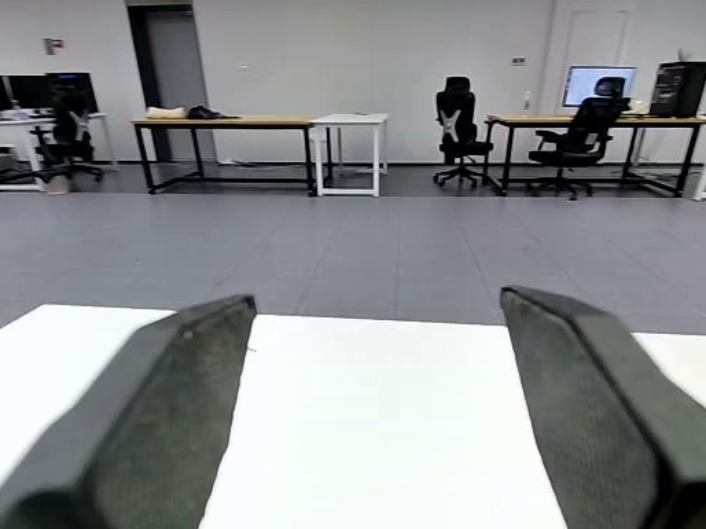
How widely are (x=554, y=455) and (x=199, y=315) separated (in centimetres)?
7.1

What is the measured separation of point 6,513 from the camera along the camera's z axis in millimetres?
43

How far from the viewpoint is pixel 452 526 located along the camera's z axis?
0.26 metres

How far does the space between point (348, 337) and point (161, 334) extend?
15.89 inches

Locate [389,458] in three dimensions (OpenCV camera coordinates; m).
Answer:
(0.028, 0.149, 0.312)

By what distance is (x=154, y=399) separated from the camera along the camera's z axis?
61 mm

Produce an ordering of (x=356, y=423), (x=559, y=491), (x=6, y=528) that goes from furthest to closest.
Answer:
(x=356, y=423) > (x=559, y=491) > (x=6, y=528)

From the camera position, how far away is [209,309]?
83 mm

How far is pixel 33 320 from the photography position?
497 mm

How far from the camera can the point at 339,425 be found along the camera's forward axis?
1.125 ft

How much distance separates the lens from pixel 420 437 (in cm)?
33.2

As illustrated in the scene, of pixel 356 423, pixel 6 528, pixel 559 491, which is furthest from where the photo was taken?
pixel 356 423

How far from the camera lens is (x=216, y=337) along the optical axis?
8.1cm

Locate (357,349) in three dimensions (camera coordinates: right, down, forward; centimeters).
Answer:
(0.6, 9.2, 44.3)

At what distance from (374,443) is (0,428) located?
308mm

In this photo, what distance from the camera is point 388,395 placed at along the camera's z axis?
37.9 cm

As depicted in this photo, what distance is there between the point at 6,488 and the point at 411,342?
427mm

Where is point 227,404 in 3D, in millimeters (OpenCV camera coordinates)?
(-26, 29, 85)

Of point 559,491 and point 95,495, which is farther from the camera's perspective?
point 559,491

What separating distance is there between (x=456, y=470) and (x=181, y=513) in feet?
0.93

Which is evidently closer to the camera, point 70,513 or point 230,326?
point 70,513
